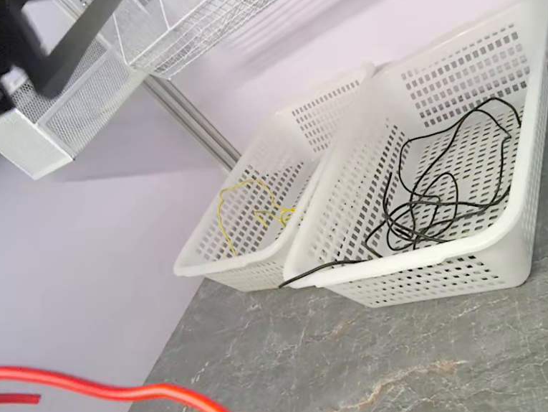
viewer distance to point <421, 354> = 434 millimetres
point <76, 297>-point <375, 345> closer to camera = Point <375, 345>
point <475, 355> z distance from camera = 388 millimetres
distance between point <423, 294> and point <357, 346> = 102 millimetres
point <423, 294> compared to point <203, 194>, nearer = Point <423, 294>
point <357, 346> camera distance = 511 millimetres
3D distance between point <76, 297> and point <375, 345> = 566 millimetres
